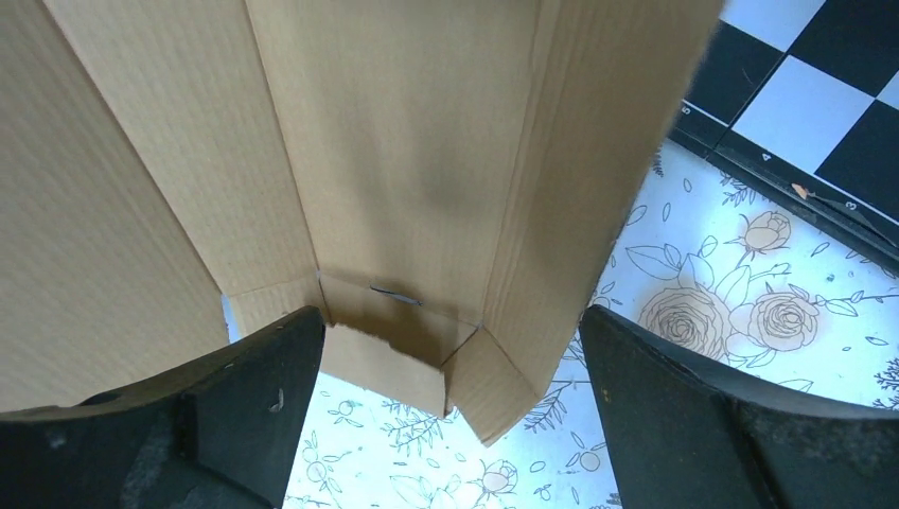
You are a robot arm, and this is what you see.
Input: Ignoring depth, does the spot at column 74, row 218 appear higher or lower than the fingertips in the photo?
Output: higher
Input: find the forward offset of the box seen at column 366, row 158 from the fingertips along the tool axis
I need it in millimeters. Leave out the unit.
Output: 56
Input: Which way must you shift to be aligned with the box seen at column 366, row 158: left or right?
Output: left
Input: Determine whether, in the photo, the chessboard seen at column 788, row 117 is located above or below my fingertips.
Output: above
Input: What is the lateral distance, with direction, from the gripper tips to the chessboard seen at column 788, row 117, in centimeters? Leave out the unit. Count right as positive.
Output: +13.7
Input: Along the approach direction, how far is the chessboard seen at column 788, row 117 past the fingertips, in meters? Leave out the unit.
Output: 0.081
